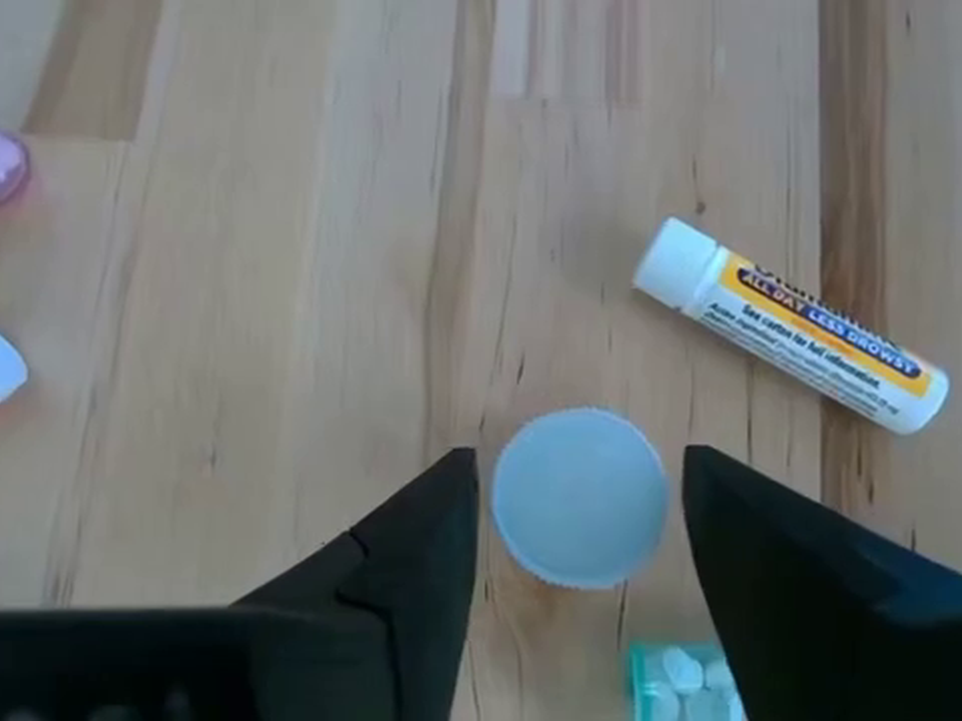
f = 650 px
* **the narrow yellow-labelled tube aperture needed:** 1.7 centimeters
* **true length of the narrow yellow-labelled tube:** 7.2 centimeters
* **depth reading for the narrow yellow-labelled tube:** 14.4 centimeters
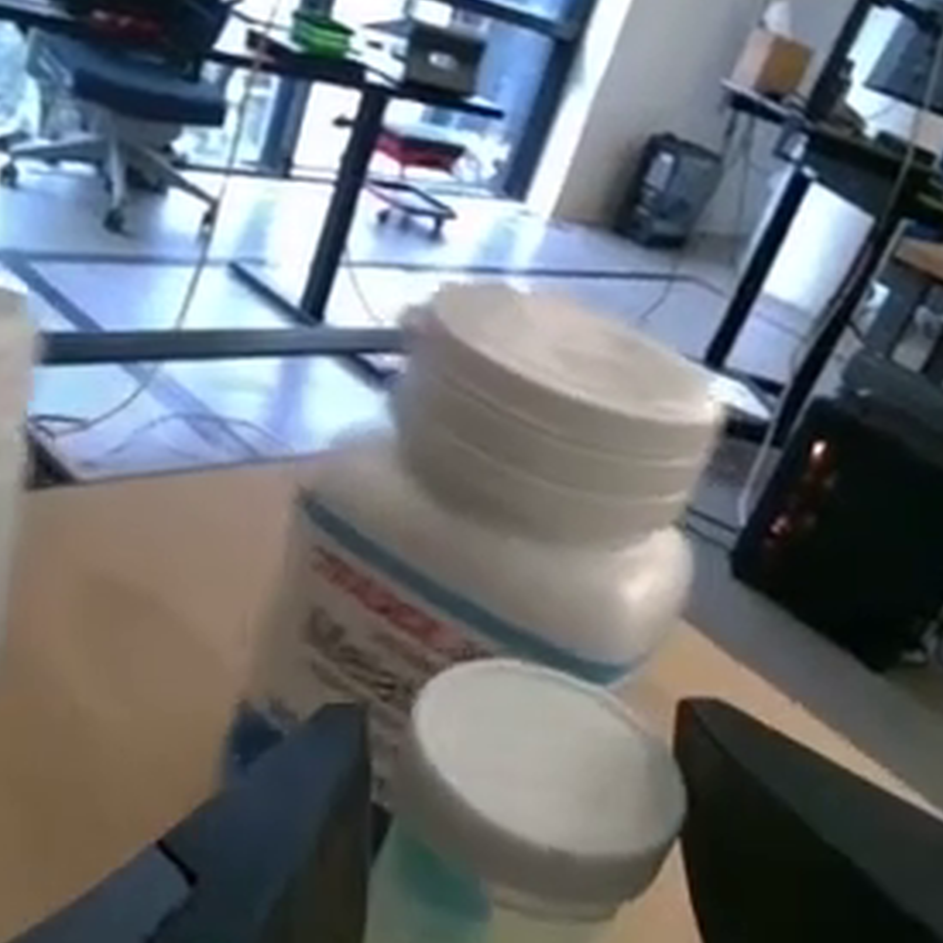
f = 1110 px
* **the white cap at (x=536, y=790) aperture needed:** 2.3 centimeters
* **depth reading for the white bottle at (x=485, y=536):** 13.1 centimeters
